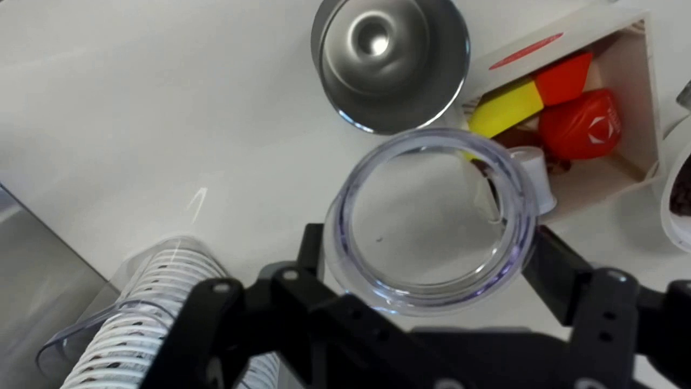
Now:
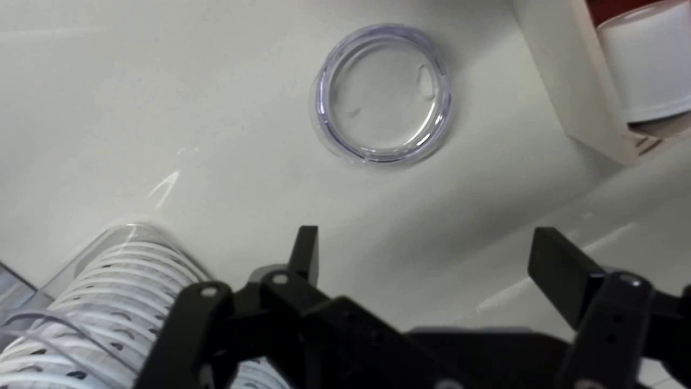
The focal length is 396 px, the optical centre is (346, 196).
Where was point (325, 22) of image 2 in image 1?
[329, 124]
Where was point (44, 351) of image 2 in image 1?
[142, 323]
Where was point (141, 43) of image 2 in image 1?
[207, 125]
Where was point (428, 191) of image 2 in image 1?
[386, 230]
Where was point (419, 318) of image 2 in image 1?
hidden
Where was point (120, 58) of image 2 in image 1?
[190, 132]
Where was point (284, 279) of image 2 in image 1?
on the gripper
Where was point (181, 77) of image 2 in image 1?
[230, 147]
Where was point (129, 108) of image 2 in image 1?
[191, 163]
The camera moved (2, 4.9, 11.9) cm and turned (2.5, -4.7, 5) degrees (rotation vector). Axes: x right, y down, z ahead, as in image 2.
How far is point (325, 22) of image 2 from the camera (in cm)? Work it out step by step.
In image 1: (329, 124)
Lens distortion: small
With the camera's turn undone = (329, 124) rotated by (-2.5, 4.7, -5) degrees = (356, 142)
Parallax in y = 142 − 22 = 120 px
Pixels from centre = 142 − 196 = -54 px
Depth = (focal length × move down − pixels from centre × move ahead) ÷ parallax = (396 × 4.9 − (-54) × 11.9) ÷ 120 = (1940.4 − (-642.6)) ÷ 120 = 2583 ÷ 120 = 21.5 cm
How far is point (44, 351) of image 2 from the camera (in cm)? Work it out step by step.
In image 1: (142, 323)
Lens distortion: small
With the camera's turn undone = (142, 323) rotated by (-2.5, 4.7, -5) degrees = (191, 353)
Parallax in x = 191 − 44 = 147 px
Pixels from centre = 191 − 346 = -155 px
Depth = (focal length × move right − pixels from centre × move ahead) ÷ parallax = (396 × 2 − (-155) × 11.9) ÷ 147 = (792 − (-1844.5)) ÷ 147 = 2636.5 ÷ 147 = 17.9 cm
